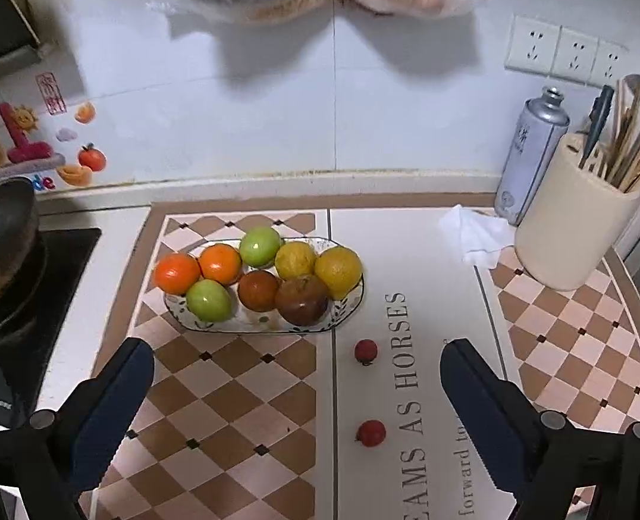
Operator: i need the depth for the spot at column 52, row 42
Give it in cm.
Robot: 33.9 cm.
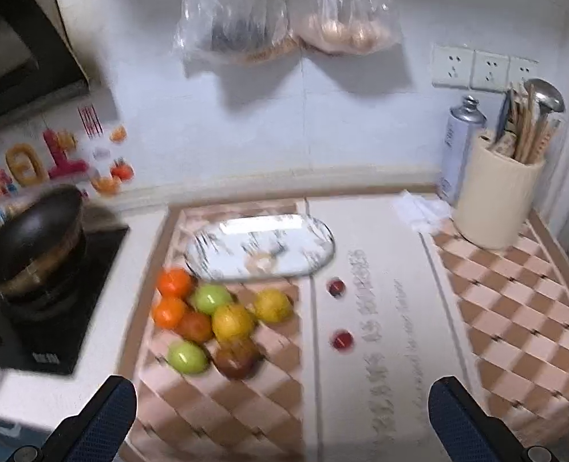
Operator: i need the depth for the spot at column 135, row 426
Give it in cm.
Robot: 42.9 cm.
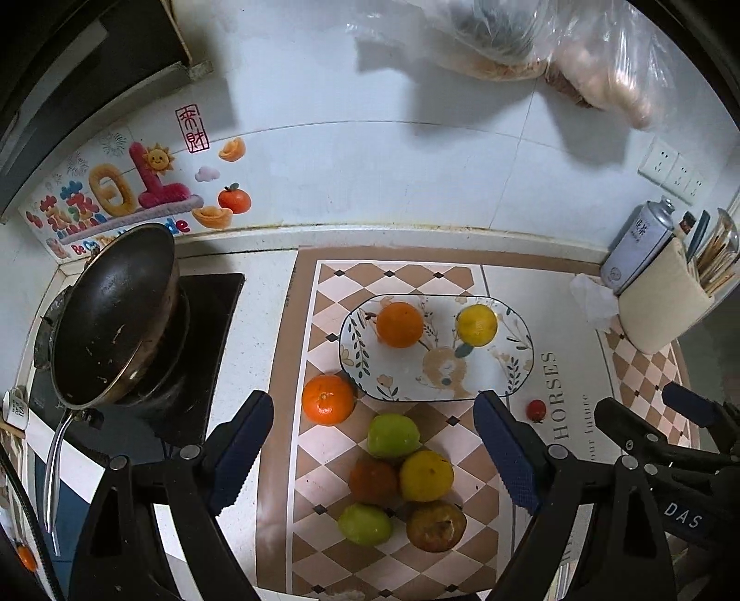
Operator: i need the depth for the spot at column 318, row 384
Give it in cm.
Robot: 31.9 cm.
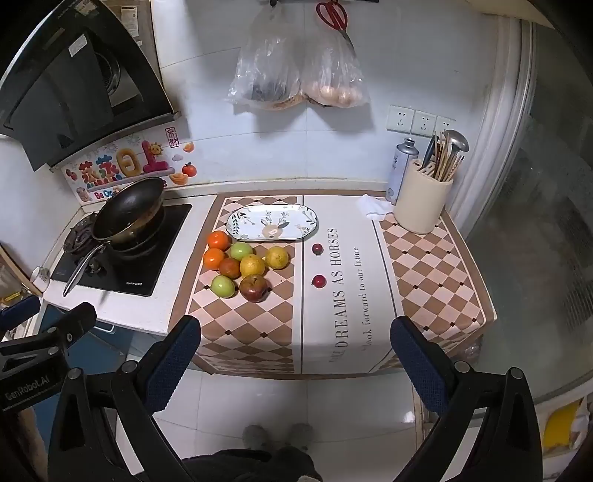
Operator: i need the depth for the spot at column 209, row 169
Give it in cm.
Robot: 76.4 cm.
